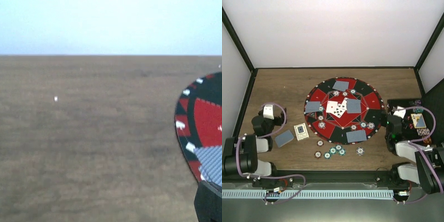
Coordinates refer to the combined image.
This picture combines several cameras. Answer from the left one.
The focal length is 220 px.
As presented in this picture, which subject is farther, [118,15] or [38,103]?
[118,15]

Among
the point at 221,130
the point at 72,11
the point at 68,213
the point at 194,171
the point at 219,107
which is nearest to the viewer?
the point at 68,213

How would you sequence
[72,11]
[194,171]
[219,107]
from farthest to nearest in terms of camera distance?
[72,11] → [219,107] → [194,171]

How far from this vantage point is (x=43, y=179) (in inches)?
8.39

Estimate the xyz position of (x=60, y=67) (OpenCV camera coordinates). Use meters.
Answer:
(-0.095, -0.082, 0.410)

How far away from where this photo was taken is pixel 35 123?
0.914 ft

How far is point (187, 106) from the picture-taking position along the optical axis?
1.128 ft

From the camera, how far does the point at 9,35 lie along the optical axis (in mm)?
429

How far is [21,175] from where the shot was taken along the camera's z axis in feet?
0.70

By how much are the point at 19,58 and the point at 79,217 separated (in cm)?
34.8

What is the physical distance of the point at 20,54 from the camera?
18.07 inches

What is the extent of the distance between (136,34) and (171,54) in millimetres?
109

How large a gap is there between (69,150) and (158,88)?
0.666 feet

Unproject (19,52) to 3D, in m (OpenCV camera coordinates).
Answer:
(-0.197, -0.125, 0.455)

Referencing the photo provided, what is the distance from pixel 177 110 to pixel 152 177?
0.13 metres

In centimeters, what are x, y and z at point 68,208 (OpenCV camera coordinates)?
(-3.8, 8.9, 19.2)

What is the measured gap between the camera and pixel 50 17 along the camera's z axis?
426 millimetres

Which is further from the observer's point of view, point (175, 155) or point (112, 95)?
point (112, 95)

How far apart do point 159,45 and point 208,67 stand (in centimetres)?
11.8

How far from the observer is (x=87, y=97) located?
340mm

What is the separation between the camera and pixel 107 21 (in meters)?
0.46

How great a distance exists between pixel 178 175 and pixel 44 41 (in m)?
0.37

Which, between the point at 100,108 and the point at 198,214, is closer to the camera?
the point at 198,214
